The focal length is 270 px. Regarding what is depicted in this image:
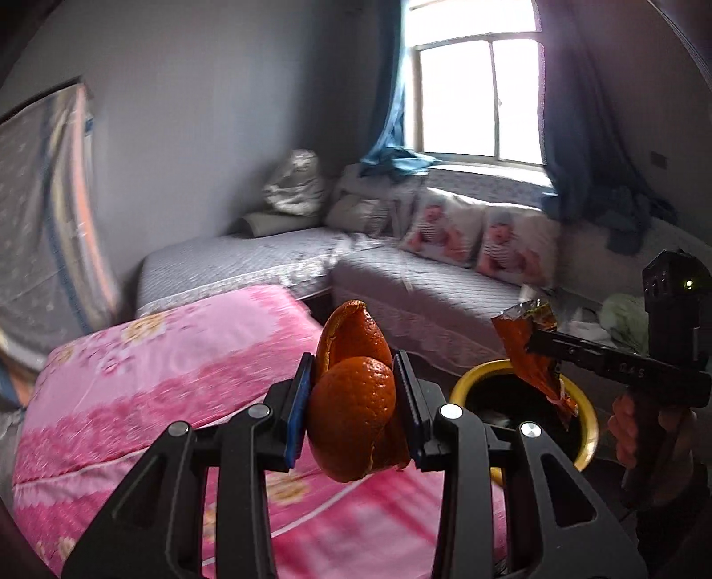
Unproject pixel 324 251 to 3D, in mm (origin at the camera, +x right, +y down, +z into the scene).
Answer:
(-157, -191, 1373)

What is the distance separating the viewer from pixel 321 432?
7.9cm

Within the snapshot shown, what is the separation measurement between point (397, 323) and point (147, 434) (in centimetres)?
91.1

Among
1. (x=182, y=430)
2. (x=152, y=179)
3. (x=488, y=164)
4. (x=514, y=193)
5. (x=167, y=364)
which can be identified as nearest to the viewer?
(x=182, y=430)

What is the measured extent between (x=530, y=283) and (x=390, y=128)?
4.623 feet

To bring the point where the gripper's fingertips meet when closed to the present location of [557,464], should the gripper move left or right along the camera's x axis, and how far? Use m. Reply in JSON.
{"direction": "right", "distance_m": 0.053}

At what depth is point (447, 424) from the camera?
68mm

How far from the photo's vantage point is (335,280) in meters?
1.291

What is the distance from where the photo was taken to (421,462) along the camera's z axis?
6.2 cm

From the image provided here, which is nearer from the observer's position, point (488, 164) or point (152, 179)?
point (152, 179)

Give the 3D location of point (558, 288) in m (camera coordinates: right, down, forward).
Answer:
(0.912, -0.002, 0.979)

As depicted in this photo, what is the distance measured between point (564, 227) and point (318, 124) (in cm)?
196.9

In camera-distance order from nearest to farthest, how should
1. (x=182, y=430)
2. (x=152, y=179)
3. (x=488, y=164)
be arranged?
(x=182, y=430) → (x=152, y=179) → (x=488, y=164)

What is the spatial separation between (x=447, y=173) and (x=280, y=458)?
1682mm

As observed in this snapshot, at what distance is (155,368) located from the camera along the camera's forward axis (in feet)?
1.231

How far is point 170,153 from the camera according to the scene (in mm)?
1340

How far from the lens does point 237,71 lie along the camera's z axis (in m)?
1.382

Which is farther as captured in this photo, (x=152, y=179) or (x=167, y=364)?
(x=152, y=179)

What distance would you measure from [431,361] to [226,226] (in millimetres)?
1662

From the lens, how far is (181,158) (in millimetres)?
1410

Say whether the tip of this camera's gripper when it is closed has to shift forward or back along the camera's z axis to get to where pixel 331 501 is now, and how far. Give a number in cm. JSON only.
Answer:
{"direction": "forward", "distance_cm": 7.7}

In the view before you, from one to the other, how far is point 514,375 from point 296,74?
2404 mm

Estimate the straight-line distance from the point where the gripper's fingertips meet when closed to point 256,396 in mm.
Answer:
273

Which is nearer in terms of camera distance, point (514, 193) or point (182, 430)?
point (182, 430)

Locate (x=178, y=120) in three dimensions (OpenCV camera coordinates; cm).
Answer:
(-118.0, -112.4, 127.7)

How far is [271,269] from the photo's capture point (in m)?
1.157

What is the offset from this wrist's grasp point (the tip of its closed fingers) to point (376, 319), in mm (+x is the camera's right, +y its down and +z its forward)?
(89, 91, 1001)
